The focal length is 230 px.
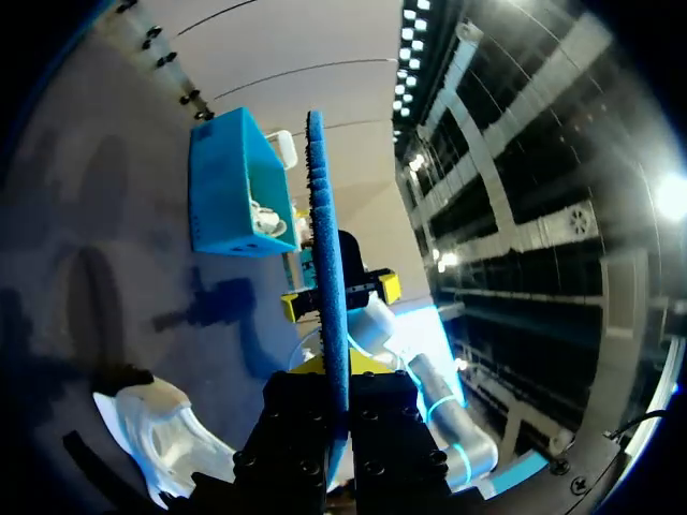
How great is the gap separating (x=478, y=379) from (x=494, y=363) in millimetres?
837

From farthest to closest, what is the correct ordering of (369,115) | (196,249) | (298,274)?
(369,115)
(298,274)
(196,249)

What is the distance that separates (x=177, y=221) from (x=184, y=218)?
2.2cm

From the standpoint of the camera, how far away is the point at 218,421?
0.974ft

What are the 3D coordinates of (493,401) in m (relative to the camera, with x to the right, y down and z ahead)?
(3.945, 3.619, 4.086)

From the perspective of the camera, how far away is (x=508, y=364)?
374.5 centimetres

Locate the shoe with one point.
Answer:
(161, 430)

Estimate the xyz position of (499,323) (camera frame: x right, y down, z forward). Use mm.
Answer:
(3537, 1360, 4057)

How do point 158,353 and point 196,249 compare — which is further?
point 196,249

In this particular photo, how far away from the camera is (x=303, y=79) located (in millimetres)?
1481

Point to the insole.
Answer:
(325, 237)

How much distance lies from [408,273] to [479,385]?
479.9 centimetres

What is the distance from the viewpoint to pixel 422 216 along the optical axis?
6107 millimetres

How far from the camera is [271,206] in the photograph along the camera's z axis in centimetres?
73.3

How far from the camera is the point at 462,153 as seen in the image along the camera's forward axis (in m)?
4.150

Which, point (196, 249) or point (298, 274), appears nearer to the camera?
point (196, 249)

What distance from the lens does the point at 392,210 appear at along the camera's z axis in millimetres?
2641

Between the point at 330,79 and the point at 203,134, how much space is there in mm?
1776

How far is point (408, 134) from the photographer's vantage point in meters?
5.364
